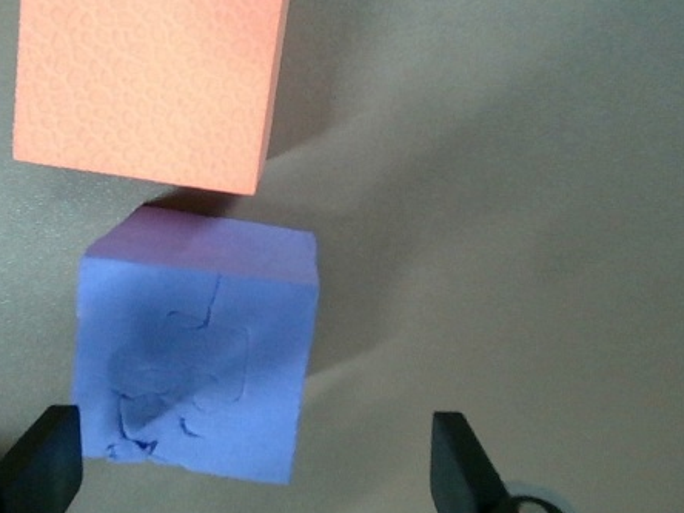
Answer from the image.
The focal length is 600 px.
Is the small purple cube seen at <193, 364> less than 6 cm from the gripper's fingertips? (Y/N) Y
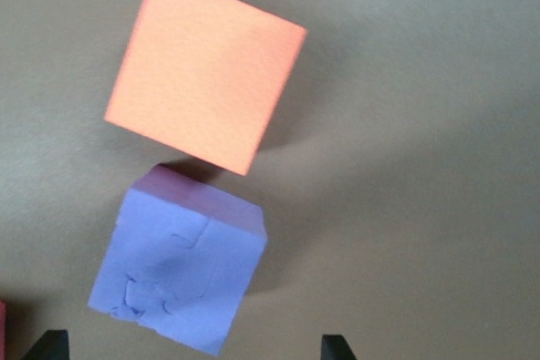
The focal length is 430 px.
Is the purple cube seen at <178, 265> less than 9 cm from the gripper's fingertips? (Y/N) Y
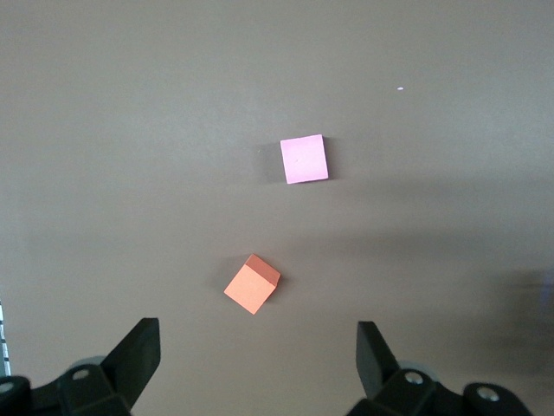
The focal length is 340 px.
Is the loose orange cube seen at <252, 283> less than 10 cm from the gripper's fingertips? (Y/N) N
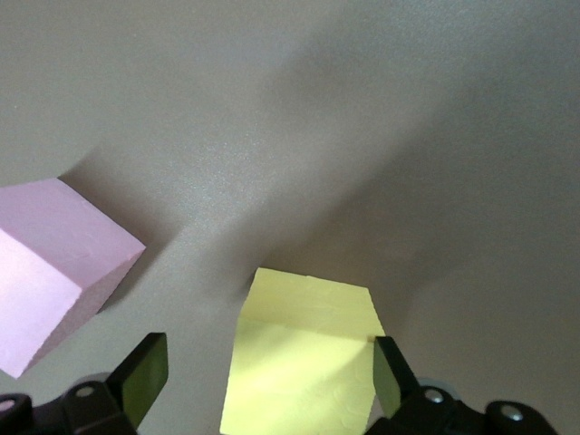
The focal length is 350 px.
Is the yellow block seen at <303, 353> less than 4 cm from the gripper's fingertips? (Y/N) Y
